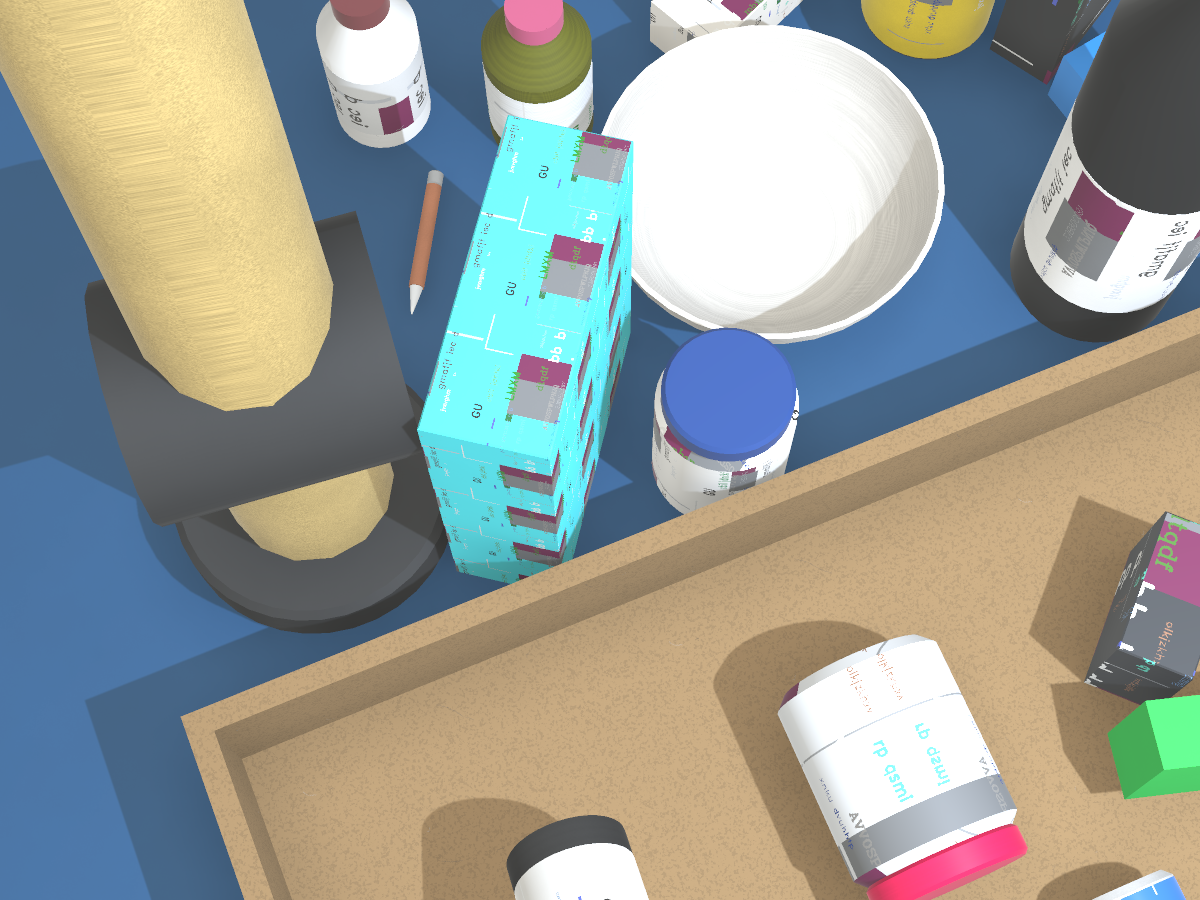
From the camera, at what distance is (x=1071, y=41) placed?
1094 millimetres

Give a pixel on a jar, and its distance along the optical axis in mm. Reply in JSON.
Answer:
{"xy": [722, 417], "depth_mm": 933}

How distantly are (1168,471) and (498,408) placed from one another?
0.403 meters

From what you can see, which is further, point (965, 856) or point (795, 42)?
point (795, 42)

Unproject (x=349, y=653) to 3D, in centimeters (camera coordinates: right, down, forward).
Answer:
(-11.8, 9.6, 93.3)

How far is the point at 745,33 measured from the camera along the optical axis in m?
1.056

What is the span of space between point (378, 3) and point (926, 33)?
12.07 inches

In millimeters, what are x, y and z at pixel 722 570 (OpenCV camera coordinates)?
(63, 62, 1020)

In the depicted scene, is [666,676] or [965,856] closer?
[965,856]

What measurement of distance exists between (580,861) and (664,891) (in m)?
0.098

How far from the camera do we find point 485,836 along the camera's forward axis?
0.976 metres

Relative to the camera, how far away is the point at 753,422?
0.933 metres

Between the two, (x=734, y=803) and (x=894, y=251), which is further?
(x=894, y=251)

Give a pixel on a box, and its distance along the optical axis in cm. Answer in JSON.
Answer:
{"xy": [1153, 617], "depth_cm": 93.6}

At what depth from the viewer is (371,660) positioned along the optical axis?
93.2cm

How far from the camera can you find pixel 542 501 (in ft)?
2.861

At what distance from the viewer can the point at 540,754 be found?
3.245 feet

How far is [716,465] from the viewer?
945mm

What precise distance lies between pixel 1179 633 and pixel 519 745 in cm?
32.5
